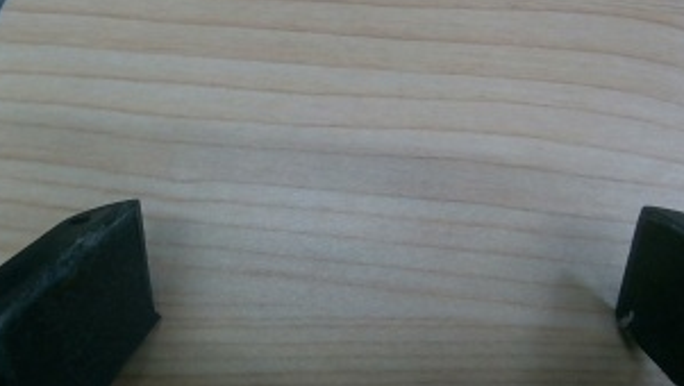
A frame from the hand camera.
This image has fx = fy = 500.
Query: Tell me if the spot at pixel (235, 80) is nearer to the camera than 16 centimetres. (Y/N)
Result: Y
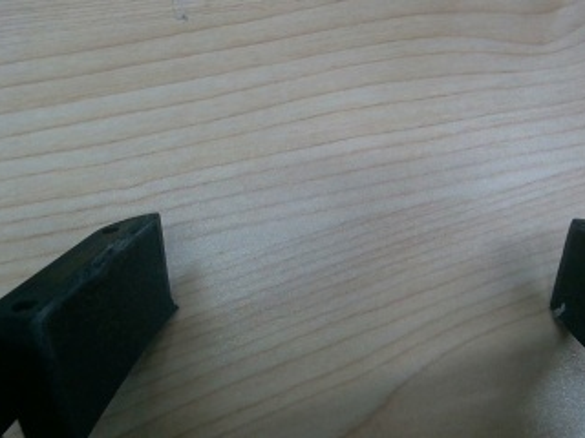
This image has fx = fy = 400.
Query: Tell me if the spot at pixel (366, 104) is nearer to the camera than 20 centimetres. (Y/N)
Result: Y
